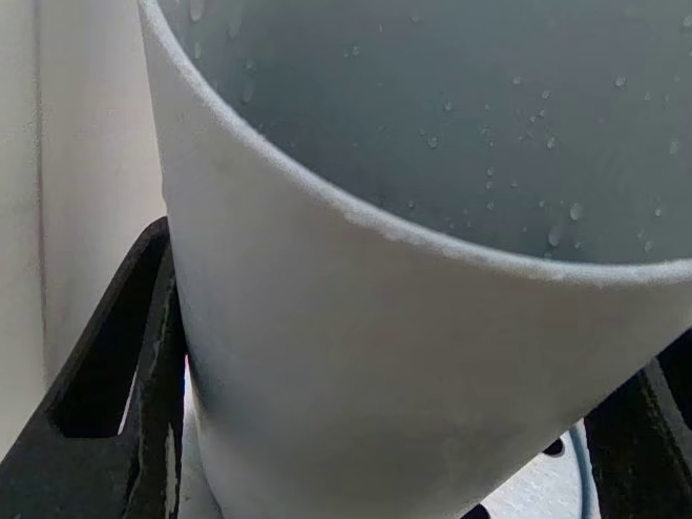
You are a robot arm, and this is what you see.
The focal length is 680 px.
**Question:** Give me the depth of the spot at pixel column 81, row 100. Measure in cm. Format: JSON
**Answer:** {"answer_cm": 9.7}

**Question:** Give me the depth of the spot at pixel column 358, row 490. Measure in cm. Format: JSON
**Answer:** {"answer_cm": 9.5}

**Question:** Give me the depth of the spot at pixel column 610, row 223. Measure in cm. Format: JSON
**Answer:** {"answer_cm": 10.5}

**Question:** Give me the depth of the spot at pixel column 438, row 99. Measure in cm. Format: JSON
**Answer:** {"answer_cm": 12.2}

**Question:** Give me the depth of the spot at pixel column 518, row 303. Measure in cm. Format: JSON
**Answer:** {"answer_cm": 5.5}

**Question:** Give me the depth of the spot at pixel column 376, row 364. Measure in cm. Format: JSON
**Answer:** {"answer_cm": 6.7}

